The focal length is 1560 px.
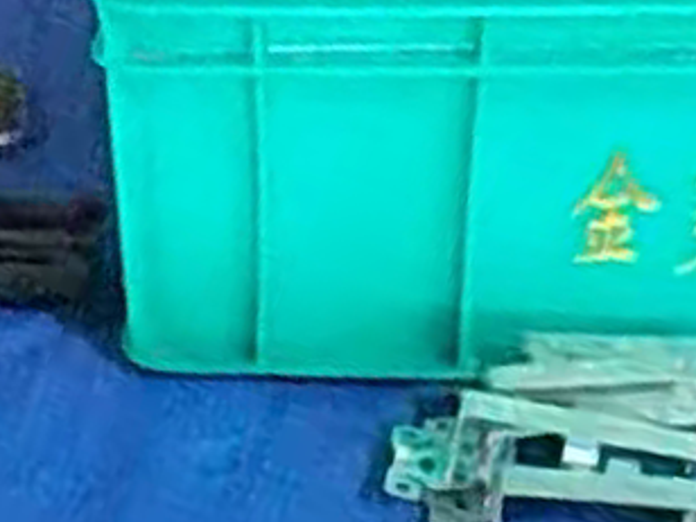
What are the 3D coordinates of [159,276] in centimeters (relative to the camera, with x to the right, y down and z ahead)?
(-6.5, 0.6, 53.7)

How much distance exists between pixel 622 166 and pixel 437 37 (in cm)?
7.4

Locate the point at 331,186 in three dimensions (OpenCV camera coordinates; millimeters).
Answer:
(-6, -25, 520)

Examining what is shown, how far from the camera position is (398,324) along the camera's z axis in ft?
1.795

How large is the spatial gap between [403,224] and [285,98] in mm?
62

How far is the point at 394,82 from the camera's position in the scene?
494mm

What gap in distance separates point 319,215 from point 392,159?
1.26 inches

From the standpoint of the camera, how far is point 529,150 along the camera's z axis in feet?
1.667

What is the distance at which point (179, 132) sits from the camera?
50.6cm

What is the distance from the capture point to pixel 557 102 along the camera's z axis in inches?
19.51

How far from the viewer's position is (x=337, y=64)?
48.9cm

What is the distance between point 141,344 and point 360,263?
0.082 meters

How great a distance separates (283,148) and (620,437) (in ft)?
0.444

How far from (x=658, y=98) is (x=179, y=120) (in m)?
0.146

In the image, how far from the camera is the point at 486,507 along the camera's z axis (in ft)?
1.608

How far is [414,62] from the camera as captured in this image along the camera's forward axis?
0.489 meters

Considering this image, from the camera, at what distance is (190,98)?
497 millimetres

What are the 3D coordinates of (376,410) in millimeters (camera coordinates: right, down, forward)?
(9, 50, 535)
